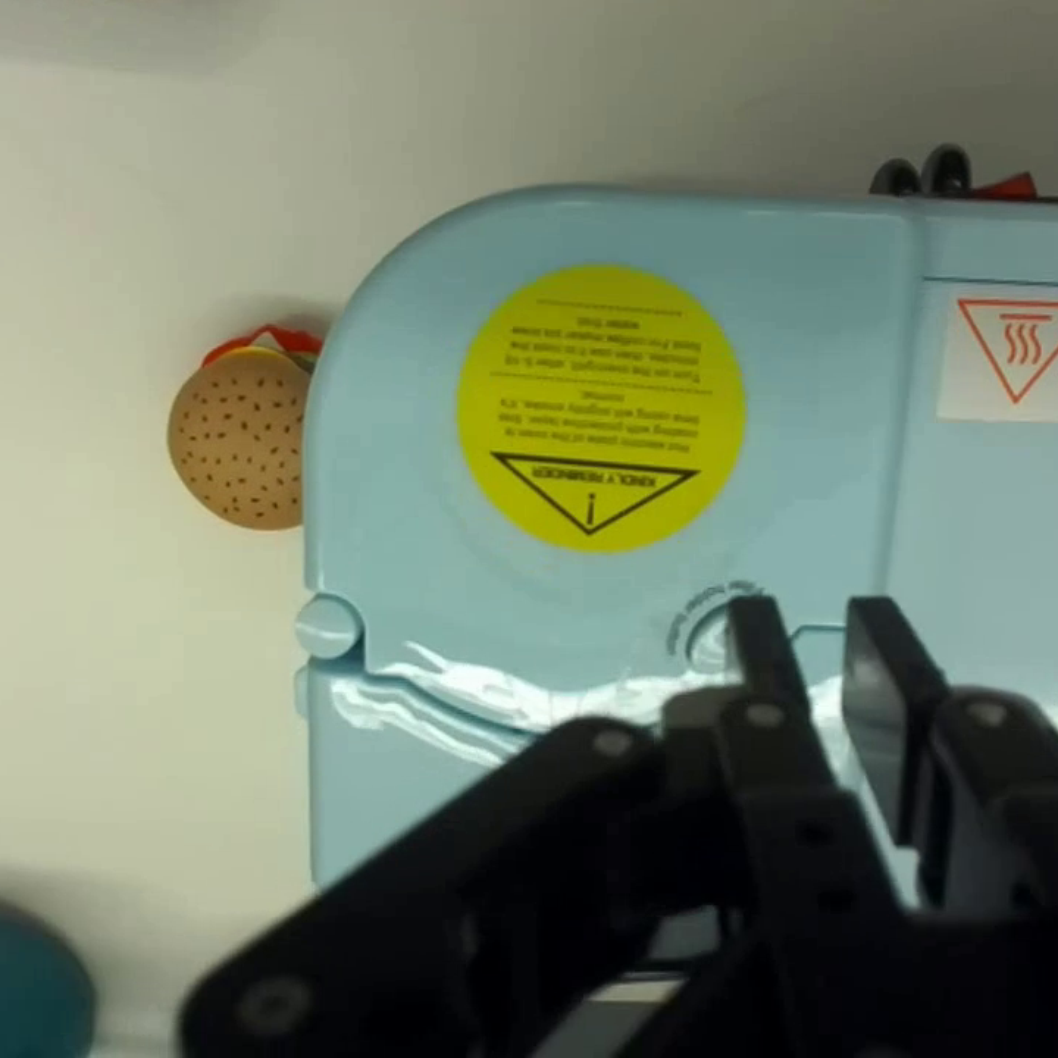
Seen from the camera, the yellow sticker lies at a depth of 24.0 cm.
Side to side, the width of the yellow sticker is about 6.4 cm.
